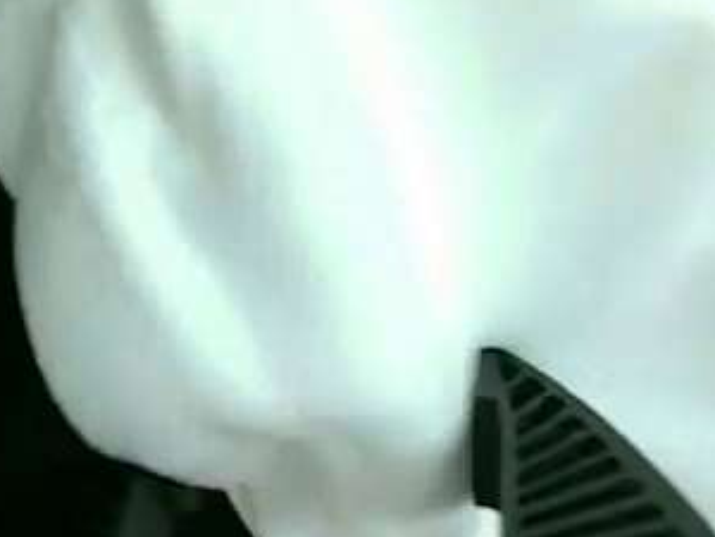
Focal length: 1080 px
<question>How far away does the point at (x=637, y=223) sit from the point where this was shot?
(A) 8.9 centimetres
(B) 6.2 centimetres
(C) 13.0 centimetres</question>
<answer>C</answer>
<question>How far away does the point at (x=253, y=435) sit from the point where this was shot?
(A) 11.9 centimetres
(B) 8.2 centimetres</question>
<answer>A</answer>
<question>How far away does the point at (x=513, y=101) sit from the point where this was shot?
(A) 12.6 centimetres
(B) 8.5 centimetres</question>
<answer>A</answer>
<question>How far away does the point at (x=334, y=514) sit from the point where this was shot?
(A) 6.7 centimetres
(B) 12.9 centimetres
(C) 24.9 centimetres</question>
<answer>B</answer>
